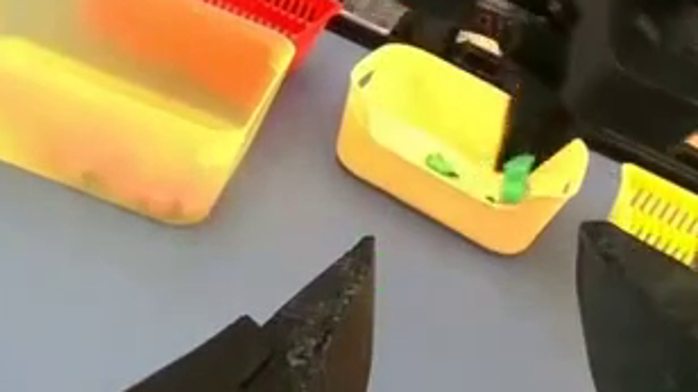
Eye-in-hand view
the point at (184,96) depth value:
46.2 cm
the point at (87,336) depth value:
31.3 cm
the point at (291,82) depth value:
53.1 cm
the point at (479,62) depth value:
64.0 cm
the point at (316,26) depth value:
48.9 cm
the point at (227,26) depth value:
43.6 cm
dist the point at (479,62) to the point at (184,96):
28.7 cm
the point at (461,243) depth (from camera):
44.9 cm
